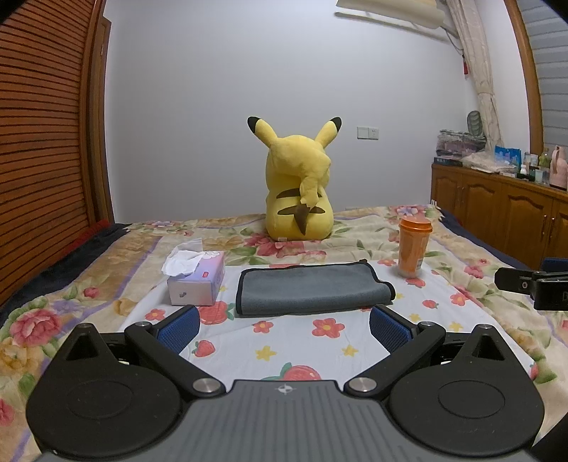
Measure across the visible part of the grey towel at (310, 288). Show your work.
Actual size ≈ 29.8 cm
Endpoints: (236, 294), (389, 282)
Size in the image = √((389 - 236)² + (294 - 282)²) = 153 px
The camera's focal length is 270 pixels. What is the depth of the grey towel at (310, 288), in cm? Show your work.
Depth = focal length × actual size / size in the image = 270 × 29.8 / 153 = 52.6 cm
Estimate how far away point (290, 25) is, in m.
1.416
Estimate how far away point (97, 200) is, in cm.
81.0
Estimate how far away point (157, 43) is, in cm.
133.9
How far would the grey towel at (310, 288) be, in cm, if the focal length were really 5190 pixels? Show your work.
Depth = focal length × actual size / size in the image = 5190 × 29.8 / 153 = 1010.9 cm
